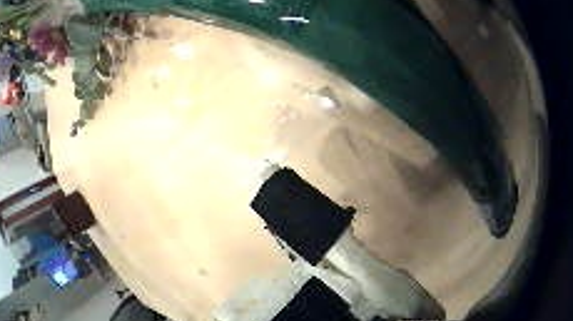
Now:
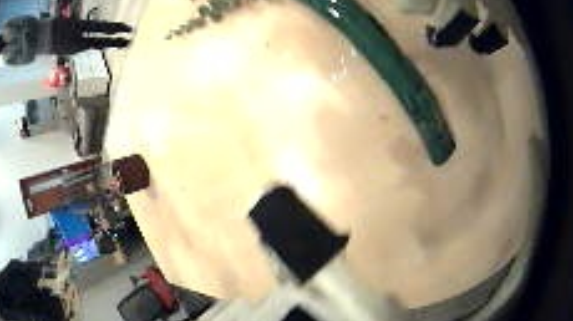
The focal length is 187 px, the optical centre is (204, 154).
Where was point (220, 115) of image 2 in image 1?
[128, 172]
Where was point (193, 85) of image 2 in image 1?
[96, 131]
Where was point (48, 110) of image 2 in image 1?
[7, 129]
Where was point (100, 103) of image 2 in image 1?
hidden
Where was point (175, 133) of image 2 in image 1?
[98, 179]
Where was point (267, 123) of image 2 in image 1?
[176, 193]
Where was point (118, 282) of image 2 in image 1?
[104, 297]
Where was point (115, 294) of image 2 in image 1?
[105, 310]
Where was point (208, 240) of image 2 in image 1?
[159, 283]
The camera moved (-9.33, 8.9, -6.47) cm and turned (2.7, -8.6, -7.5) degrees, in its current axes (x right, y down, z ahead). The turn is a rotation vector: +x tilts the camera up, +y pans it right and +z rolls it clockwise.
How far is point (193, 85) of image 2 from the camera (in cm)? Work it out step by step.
Same point in image 1: (96, 131)
Lens distortion: too large to triangulate
Depth ~ 33.9 cm
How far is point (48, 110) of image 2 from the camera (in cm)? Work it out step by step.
Same point in image 1: (7, 129)
Lens distortion: too large to triangulate
Depth ~ 352.6 cm
